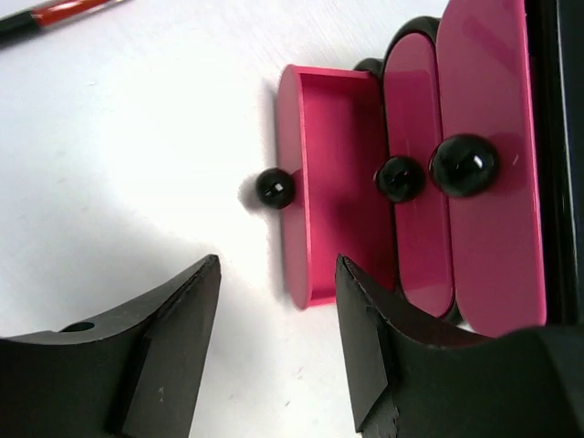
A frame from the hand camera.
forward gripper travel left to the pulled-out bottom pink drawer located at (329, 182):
0.13 metres.
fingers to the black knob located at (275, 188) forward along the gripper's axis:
0.10 metres.
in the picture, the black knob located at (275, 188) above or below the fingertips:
Above.
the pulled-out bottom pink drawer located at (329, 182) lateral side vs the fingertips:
Right.
